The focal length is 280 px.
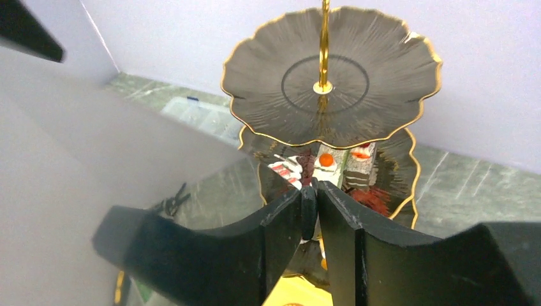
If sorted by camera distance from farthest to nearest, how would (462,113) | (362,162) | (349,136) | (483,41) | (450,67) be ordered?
(462,113)
(450,67)
(483,41)
(362,162)
(349,136)

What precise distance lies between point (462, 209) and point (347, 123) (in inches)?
12.15

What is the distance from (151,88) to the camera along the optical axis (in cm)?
67.3

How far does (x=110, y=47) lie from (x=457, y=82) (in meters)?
0.765

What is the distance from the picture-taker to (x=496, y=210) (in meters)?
0.390

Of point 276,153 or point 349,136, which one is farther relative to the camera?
point 276,153

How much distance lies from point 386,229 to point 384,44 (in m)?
0.218

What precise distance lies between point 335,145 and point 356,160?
10.6cm

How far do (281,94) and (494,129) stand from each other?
1.183 ft

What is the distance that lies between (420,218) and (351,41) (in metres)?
0.278

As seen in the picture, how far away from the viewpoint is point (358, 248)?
73mm

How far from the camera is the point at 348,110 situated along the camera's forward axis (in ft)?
0.711

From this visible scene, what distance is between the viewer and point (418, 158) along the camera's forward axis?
1.508 ft

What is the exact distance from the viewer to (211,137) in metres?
0.495

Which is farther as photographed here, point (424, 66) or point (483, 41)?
point (483, 41)

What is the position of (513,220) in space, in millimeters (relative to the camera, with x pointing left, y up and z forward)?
(-329, -95, 379)

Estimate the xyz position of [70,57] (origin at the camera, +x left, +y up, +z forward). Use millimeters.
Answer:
(480, 222, 641)

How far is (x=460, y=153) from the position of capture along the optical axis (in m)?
0.455

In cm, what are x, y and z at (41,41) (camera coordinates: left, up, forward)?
(19.3, 9.1, 22.6)

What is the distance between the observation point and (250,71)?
0.253 m

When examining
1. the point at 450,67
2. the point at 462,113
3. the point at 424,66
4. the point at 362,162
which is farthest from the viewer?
the point at 462,113

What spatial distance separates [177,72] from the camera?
0.646 meters

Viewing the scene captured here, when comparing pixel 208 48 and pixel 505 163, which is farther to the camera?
pixel 208 48
